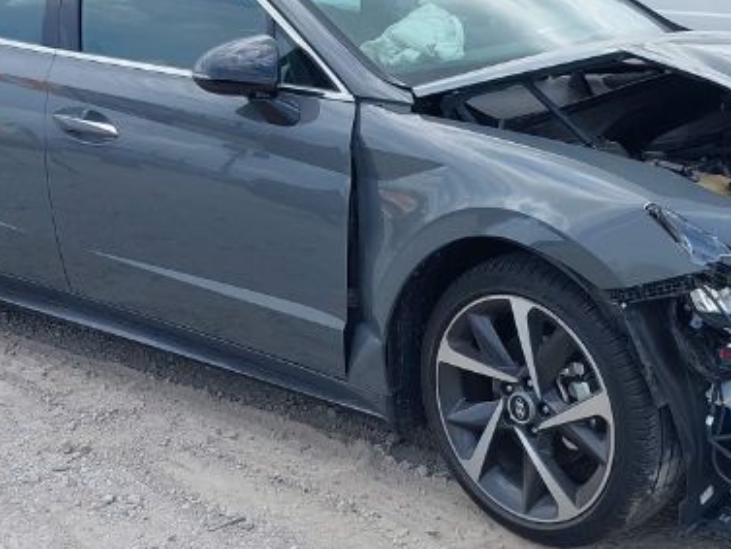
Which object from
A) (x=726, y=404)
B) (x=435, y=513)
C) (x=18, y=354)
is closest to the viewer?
(x=726, y=404)

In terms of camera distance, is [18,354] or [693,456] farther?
[18,354]

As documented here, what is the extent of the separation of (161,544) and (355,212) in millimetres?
1079

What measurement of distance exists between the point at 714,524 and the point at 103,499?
71.3 inches

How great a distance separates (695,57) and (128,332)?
206cm

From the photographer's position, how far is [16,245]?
4863mm

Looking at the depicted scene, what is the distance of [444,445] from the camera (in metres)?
3.83

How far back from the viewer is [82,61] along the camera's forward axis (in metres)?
4.56

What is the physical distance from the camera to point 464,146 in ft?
12.1

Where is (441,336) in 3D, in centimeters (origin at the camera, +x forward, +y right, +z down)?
(375, 21, 17)

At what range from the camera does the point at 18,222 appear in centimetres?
481

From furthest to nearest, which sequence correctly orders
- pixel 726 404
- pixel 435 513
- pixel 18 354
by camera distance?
pixel 18 354 → pixel 435 513 → pixel 726 404

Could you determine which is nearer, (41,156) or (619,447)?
(619,447)

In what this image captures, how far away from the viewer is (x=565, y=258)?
3371mm

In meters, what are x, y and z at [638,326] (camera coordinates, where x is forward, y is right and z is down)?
(3.31, 0.67, 0.13)

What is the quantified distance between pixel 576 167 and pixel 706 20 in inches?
262

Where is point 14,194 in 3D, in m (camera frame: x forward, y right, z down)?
(4.78, -1.22, -0.28)

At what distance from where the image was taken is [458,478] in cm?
384

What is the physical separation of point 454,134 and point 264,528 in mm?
1246

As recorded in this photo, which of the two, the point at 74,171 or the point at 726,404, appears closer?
the point at 726,404

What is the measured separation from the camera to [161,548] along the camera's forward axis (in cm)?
385

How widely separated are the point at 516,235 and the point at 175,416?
169 cm

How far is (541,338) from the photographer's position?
3544 mm
